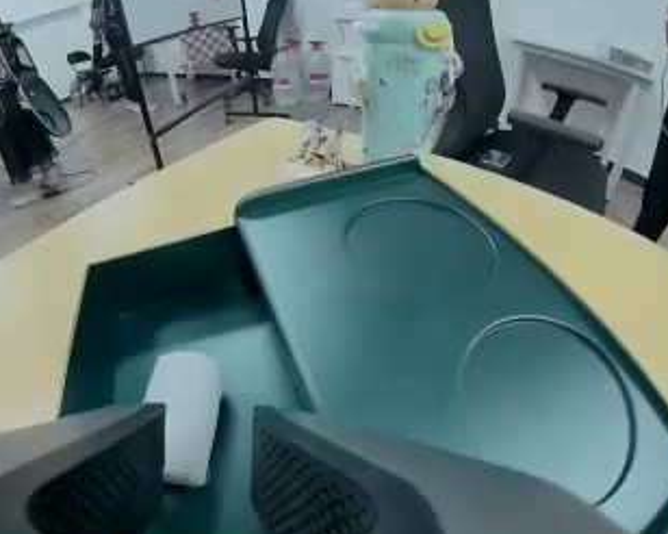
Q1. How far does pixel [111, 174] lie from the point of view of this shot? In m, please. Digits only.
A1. 1.72

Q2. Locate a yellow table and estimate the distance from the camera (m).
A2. [3, 326], 0.18m

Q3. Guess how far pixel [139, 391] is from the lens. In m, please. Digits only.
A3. 0.18

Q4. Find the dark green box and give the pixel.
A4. [120, 296]

